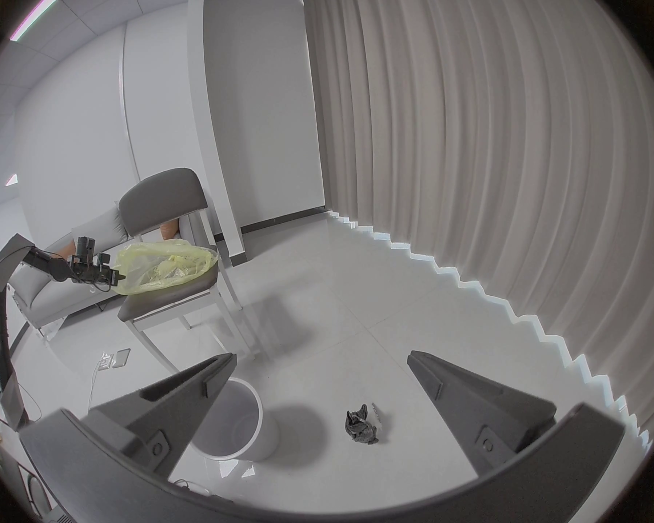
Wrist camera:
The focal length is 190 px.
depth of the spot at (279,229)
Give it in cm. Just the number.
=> 206.3
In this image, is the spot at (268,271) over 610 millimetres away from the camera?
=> yes
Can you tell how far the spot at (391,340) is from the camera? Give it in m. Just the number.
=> 0.766
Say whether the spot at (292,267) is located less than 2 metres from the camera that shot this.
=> yes
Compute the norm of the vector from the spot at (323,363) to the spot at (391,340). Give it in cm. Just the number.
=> 30.8
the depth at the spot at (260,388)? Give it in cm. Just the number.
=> 61.8
